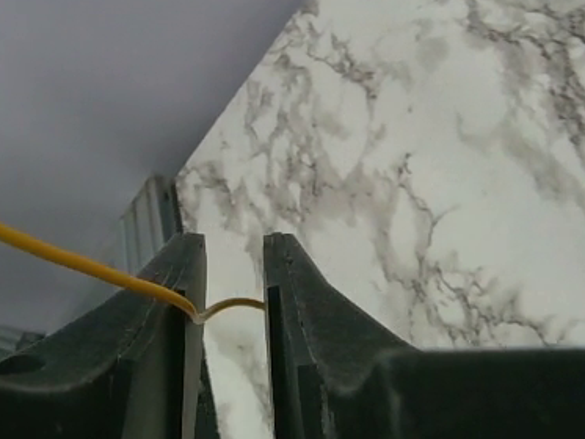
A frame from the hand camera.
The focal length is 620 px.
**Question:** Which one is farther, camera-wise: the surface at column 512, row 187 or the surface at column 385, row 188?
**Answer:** the surface at column 385, row 188

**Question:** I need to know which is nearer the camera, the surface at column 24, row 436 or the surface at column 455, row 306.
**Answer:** the surface at column 24, row 436

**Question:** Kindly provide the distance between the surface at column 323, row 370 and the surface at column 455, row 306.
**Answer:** 10.0 inches

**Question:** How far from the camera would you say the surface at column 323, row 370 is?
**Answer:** 2.7 inches

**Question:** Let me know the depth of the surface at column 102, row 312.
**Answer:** 3.7 inches

